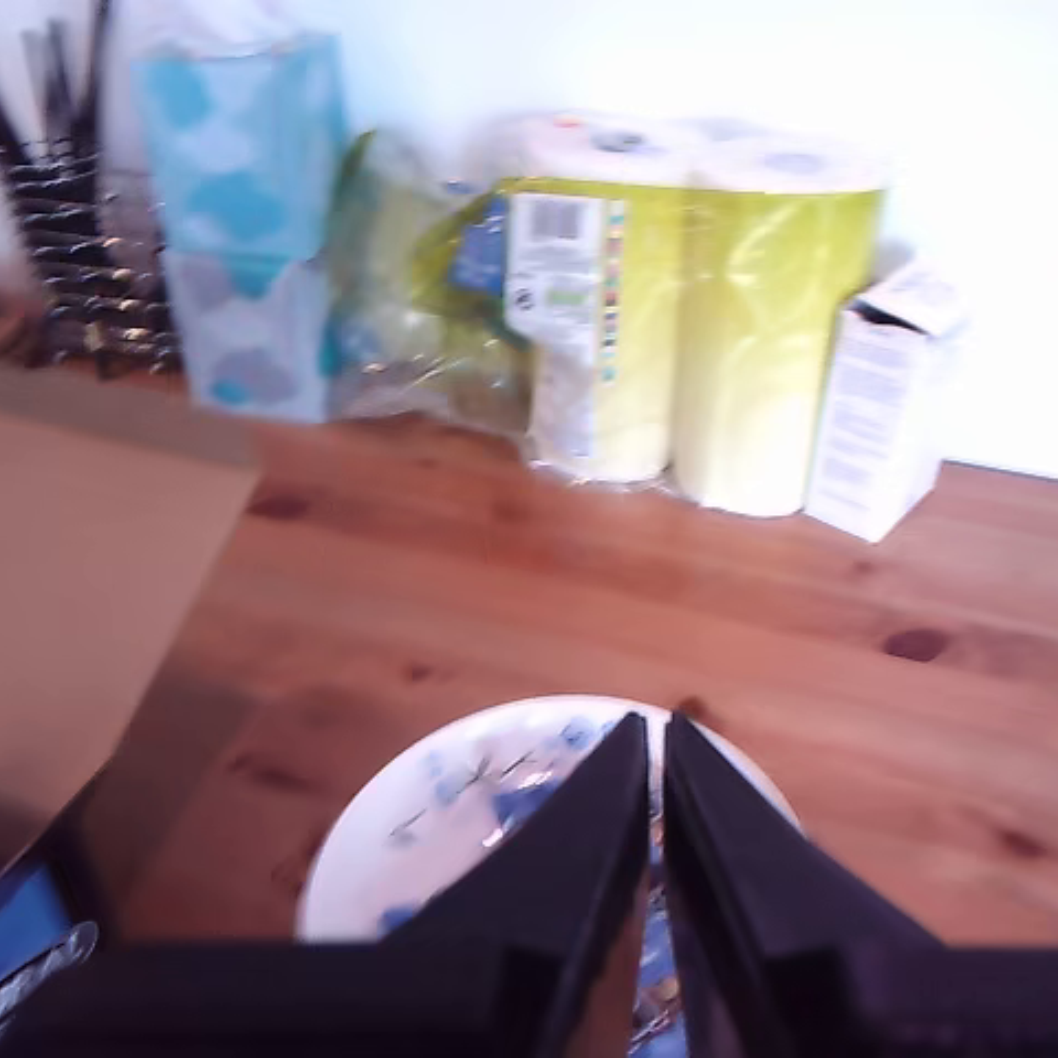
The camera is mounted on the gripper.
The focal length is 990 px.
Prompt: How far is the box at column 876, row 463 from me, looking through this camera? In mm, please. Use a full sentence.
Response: Looking through the camera, the box at column 876, row 463 is about 621mm away.

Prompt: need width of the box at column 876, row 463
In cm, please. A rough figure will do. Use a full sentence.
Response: The box at column 876, row 463 is approximately 7cm in width.

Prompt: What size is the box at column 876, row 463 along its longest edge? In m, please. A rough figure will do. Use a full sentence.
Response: The overall length of the box at column 876, row 463 works out to 0.17m.

